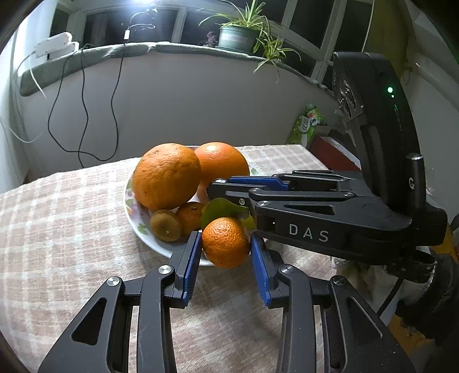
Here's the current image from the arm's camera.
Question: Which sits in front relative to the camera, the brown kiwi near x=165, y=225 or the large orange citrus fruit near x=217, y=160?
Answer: The brown kiwi, it seems.

